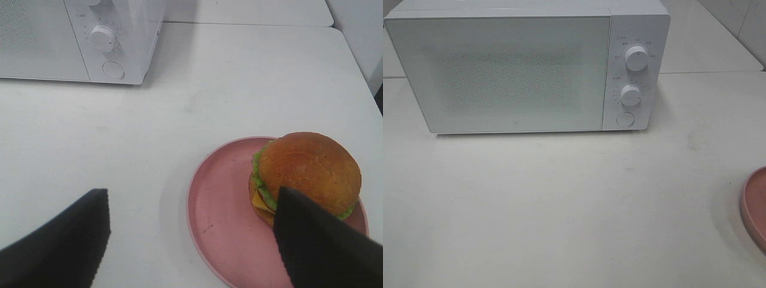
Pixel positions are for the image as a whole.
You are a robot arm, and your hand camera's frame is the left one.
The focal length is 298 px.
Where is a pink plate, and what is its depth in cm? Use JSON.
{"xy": [218, 210], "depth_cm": 38.3}
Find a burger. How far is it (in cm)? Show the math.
Pixel: (309, 170)
Endpoints: (249, 183), (360, 172)
Size in the image = sqrt((360 - 249)**2 + (183 - 172)**2) = 112 px
True size ~ 12.0 cm
Distance = focal length * true size / size in the image = 298 * 12.0 / 112 = 31.9 cm
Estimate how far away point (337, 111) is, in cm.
50.8
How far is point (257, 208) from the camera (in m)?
0.359
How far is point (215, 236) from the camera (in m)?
0.361
